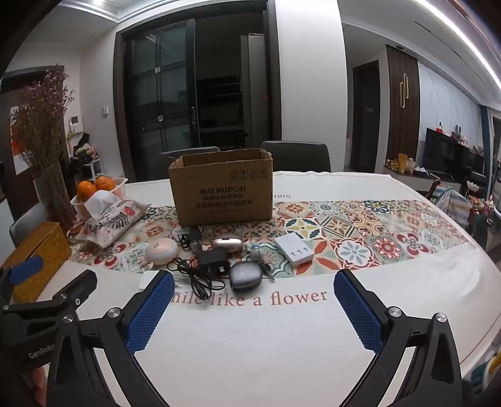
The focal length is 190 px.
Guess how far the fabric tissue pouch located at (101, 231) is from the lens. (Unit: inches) Around 14.2in.
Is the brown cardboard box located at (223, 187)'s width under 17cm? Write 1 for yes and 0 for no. 0
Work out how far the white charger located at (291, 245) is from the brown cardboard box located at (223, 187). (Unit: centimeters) About 18.9cm.
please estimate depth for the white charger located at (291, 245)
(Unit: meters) 0.361m from the camera.
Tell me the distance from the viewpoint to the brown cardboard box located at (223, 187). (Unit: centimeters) It's roughly 41.5cm from the lens.
